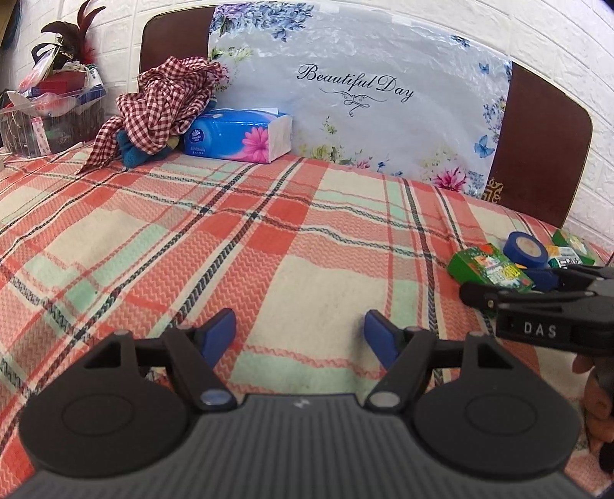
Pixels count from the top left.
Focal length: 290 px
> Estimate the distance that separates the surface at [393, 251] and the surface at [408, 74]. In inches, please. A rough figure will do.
11 in.
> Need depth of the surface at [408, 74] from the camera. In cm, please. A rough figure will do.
33 cm.
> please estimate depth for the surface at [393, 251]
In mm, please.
223 mm.
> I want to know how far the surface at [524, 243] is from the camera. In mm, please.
246 mm.
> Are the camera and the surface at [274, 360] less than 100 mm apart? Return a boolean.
False
